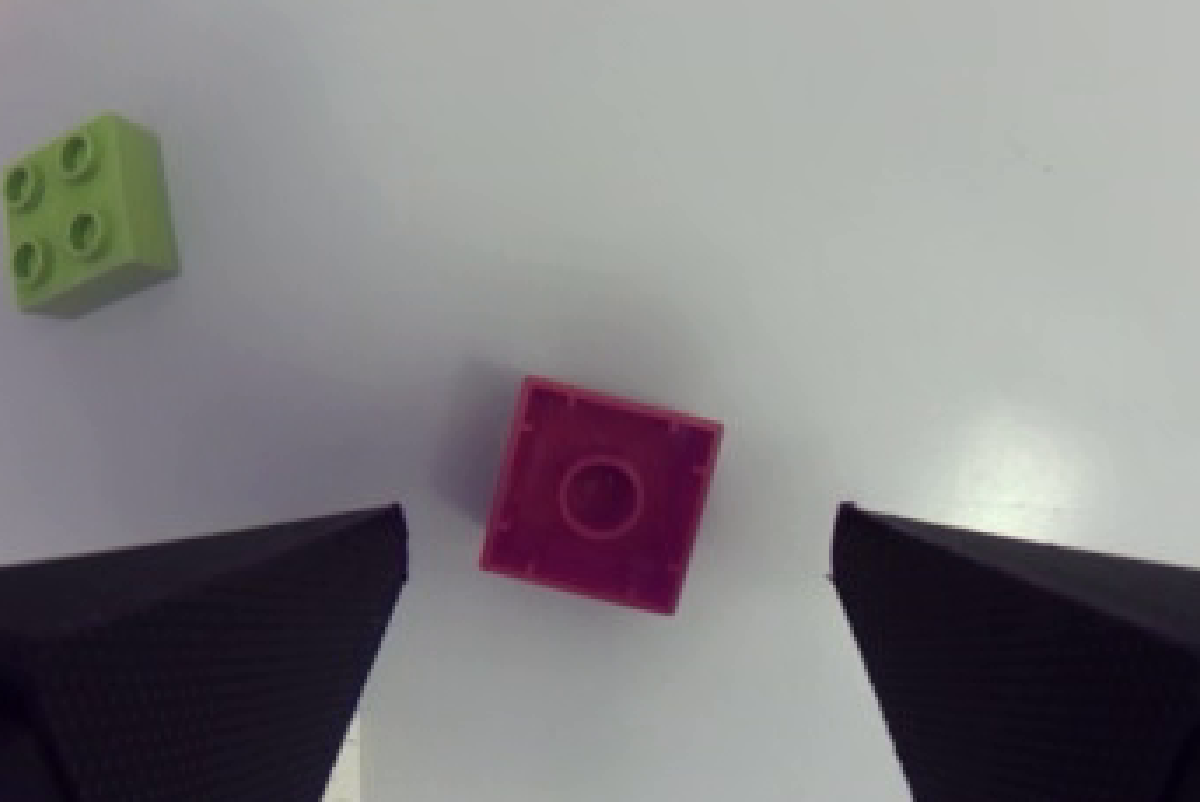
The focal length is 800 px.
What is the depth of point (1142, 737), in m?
0.044
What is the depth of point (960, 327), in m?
0.146
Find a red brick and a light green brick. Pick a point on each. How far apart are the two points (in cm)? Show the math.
Red brick: at (603, 485), depth ≈ 12.5 cm
Light green brick: at (89, 211), depth ≈ 12.3 cm
Gap in the image plane ≈ 10.8 cm
Depth gap = 12.5 - 12.3 = 0.2 cm
Total distance = √(gap in the image plane² + depth gap²) = √(10.8² + 0.2²) = 10.8 cm
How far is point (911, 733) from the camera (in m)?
0.084
